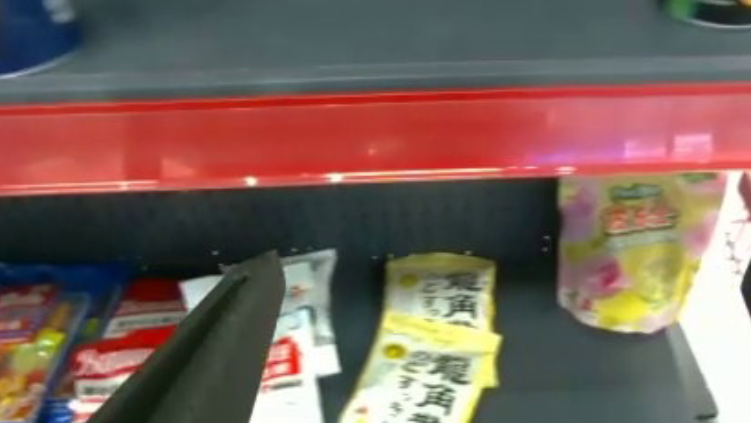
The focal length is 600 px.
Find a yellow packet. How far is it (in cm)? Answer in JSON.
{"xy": [433, 376], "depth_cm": 63.0}
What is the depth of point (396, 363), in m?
0.641
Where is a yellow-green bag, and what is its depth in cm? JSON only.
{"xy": [636, 248], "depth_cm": 63.8}
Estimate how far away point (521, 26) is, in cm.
29.9
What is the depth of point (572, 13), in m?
0.309
